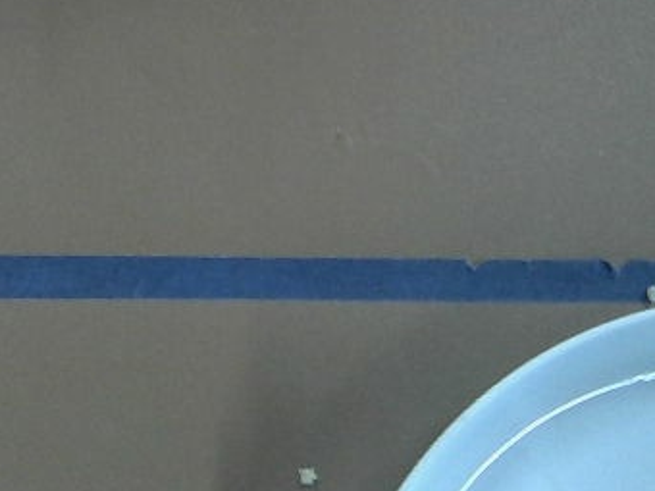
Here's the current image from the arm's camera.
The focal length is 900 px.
> What's the camera's distance to the surface at (203, 441)?
193 mm
> how far is the surface at (605, 133) from the surface at (451, 268) in real life
50 mm
> Length of the straight line joining the surface at (203, 441) and the surface at (264, 41)?
94 mm
> What depth does the camera see the surface at (264, 41) at?
212 mm
> Find the distance between the surface at (605, 133) and the camera.
218 mm
> how far away is the surface at (293, 270) from the surface at (553, 52)
83 mm
